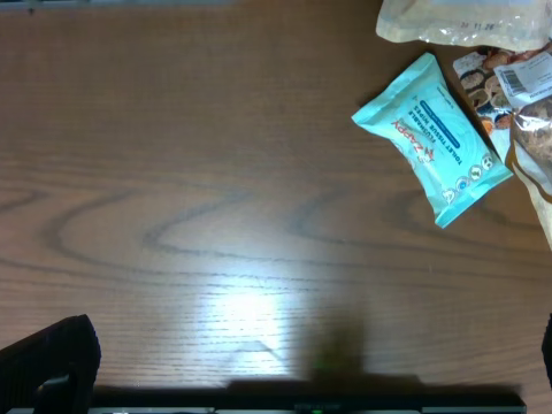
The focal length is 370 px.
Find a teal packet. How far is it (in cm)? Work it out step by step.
Location: (414, 115)
Opposite edges: (390, 84), (481, 197)
Apparent size = √((481 − 390)² + (197 − 84)²) = 145 px
Physical size ≈ 12.4 cm
Distance = focal length × physical size / apparent size = 370 × 12.4 / 145 = 31.6 cm
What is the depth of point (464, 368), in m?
0.372
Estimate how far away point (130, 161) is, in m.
0.344
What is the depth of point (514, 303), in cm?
36.2
